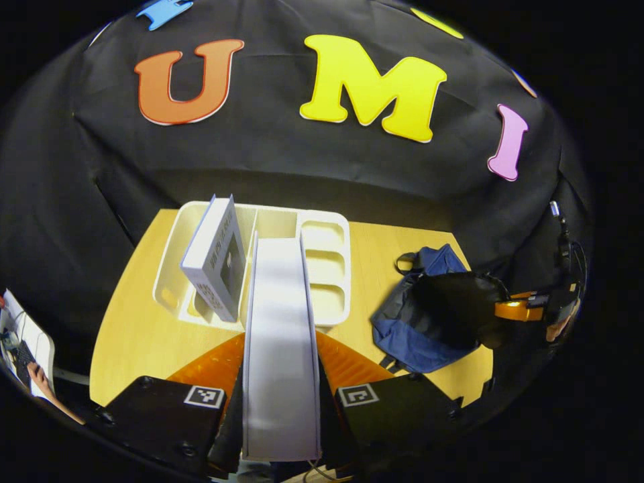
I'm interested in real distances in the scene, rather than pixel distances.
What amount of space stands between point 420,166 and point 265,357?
60.2cm

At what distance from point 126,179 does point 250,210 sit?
51.6cm

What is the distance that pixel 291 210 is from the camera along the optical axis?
39.9 centimetres

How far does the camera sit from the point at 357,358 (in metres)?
0.10

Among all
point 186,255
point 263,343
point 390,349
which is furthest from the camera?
point 390,349

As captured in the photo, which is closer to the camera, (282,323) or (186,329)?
(282,323)

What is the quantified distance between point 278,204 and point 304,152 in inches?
7.87

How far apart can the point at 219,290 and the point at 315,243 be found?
0.625 feet

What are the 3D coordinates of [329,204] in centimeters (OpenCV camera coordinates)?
(2.5, -12.2, 61.8)

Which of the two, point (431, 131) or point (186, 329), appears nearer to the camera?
point (186, 329)

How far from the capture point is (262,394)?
75mm

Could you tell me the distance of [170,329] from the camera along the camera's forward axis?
31.9 centimetres

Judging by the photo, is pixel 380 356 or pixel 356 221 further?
pixel 356 221

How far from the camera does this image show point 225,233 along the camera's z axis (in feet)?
0.94

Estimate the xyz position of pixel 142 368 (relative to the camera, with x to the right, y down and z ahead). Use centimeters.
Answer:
(-34.4, 30.0, 23.4)

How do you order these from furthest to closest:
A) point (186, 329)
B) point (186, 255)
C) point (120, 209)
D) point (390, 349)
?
point (120, 209), point (390, 349), point (186, 329), point (186, 255)

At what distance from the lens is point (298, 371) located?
0.09 m

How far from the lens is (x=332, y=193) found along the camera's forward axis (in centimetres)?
58.4

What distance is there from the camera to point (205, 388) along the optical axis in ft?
0.18

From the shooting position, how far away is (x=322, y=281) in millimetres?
354

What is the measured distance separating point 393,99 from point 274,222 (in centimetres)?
43.7

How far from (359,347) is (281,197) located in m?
0.49

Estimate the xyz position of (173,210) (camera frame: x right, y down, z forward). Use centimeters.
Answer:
(-46.5, -11.8, 54.8)
